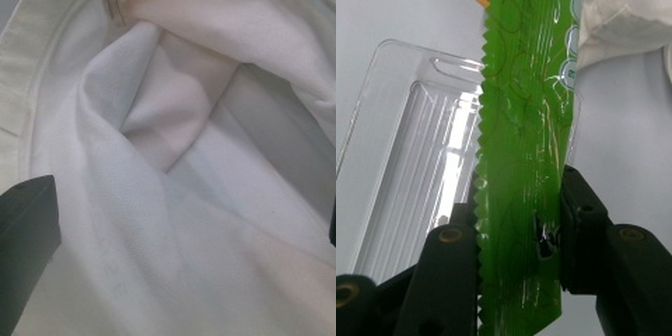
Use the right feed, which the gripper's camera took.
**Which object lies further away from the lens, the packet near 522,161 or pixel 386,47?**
Pixel 386,47.

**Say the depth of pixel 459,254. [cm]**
6.6 centimetres.

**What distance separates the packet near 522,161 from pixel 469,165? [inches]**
8.2 inches.

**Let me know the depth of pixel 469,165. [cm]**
28.6 centimetres.

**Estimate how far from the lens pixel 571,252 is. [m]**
0.080 metres.

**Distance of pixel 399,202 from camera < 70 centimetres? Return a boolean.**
True

